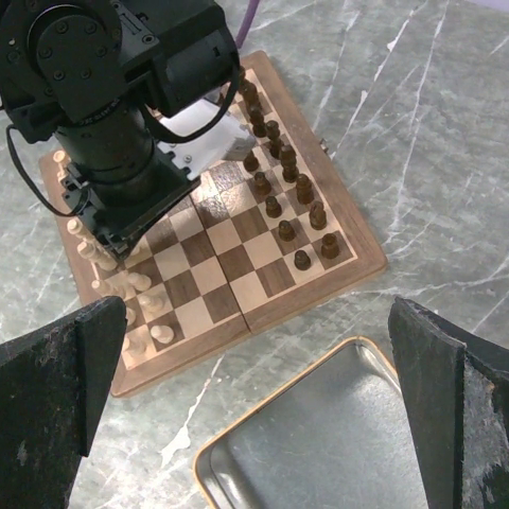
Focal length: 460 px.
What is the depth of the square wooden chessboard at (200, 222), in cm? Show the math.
Physical size ≈ 28.7 cm
Endpoints: (77, 286), (328, 157)
Size in pixels = √((328 − 77)² + (286 − 157)²) = 282 px
Depth = focal length × physical size ÷ size in pixels = 460 × 28.7 ÷ 282 = 46.8 cm
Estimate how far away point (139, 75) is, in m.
0.276
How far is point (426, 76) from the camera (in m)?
0.512
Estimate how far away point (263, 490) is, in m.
0.403
